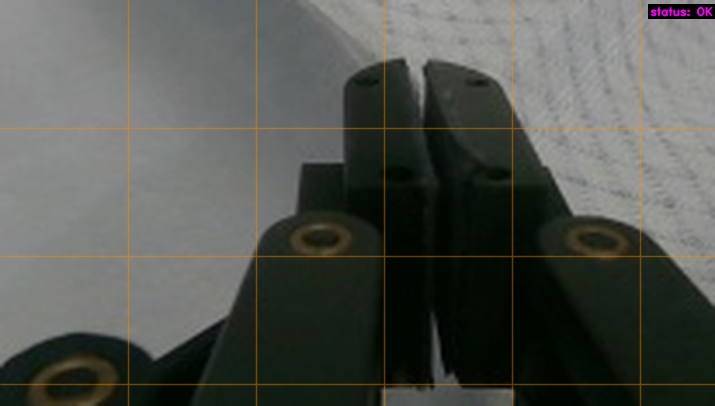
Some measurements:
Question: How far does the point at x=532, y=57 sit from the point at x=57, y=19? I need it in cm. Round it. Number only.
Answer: 9

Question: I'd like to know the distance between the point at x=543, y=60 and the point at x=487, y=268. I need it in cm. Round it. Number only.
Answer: 7

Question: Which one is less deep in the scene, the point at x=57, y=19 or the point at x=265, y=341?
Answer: point at x=265, y=341

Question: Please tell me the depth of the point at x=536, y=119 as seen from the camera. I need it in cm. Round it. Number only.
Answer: 13

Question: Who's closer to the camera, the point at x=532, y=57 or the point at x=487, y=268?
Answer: point at x=487, y=268

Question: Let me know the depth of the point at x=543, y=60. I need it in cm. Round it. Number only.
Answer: 14

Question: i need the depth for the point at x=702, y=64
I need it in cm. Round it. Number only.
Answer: 14

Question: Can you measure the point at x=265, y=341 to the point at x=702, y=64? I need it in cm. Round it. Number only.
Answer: 12

